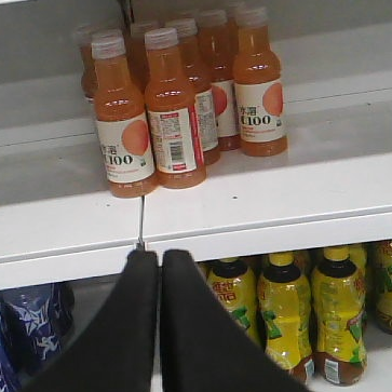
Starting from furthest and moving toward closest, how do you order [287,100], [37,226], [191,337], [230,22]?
1. [287,100]
2. [230,22]
3. [37,226]
4. [191,337]

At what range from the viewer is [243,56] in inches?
27.39

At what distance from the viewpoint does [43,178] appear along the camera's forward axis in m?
0.766

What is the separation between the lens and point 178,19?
678mm

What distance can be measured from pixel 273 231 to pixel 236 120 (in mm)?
232

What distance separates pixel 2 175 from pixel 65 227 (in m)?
0.227

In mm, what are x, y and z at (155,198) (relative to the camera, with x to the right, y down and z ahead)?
(-50, 3, 666)

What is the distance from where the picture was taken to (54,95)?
2.781ft

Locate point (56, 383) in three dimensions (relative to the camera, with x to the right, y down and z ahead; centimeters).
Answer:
(-1.8, 2.4, 6.9)

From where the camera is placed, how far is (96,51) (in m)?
0.605

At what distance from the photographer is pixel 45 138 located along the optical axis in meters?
0.871

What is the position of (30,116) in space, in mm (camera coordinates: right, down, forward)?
(-272, -131, 857)

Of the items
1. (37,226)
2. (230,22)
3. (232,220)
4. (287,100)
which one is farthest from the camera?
(287,100)

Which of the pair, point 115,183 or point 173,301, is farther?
point 115,183

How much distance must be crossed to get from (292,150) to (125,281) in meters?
0.666

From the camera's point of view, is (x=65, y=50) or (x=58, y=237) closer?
(x=58, y=237)

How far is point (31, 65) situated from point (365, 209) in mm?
549

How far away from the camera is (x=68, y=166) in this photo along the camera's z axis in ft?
2.599

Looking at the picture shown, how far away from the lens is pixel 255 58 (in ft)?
2.268

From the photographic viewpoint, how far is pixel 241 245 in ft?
1.910

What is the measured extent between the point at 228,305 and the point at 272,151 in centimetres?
21.4

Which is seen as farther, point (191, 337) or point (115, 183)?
point (115, 183)

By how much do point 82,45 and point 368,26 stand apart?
0.443m
